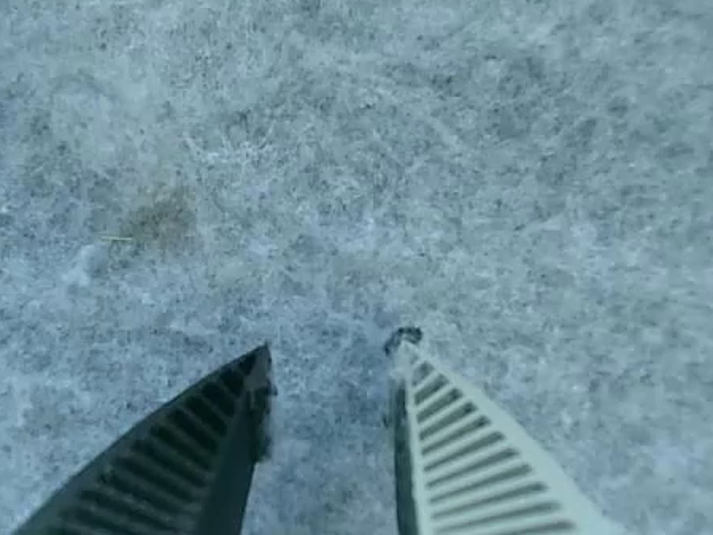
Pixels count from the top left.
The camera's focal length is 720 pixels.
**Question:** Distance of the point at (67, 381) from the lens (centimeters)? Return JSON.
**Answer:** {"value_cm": 13.7}

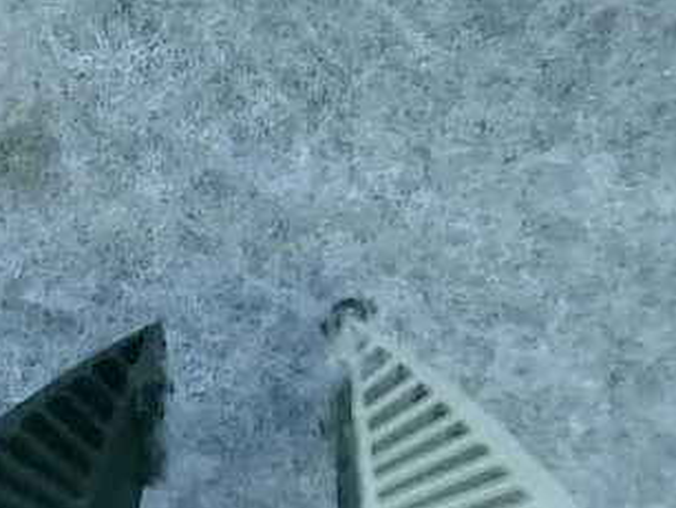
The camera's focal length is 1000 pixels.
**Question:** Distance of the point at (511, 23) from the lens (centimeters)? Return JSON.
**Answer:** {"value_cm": 13.1}

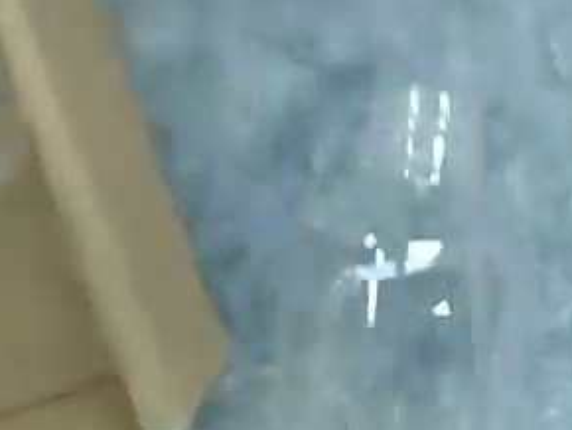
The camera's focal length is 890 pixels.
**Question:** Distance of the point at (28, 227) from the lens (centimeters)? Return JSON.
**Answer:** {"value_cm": 18.1}

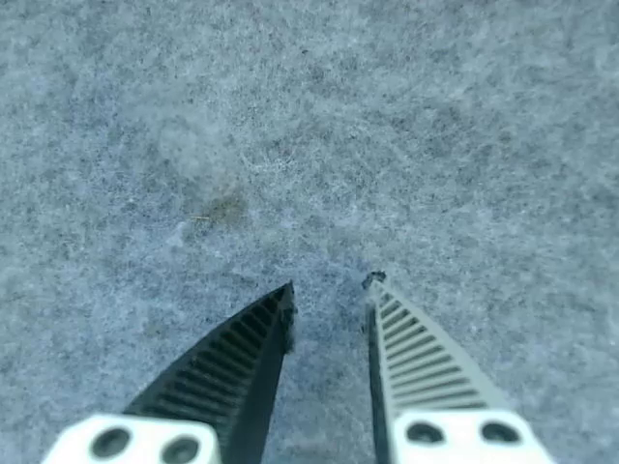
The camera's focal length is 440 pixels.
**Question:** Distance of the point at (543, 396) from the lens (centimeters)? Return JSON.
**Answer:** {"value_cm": 11.8}

